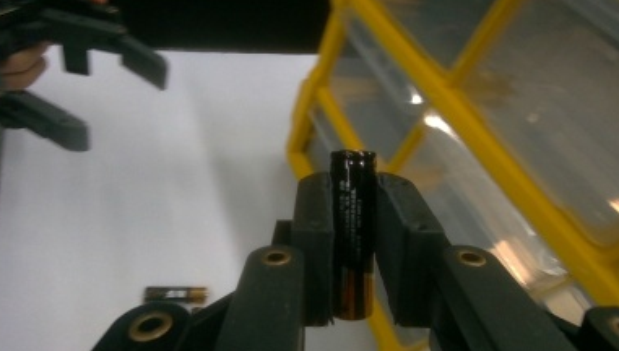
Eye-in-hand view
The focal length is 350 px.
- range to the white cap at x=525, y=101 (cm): not visible
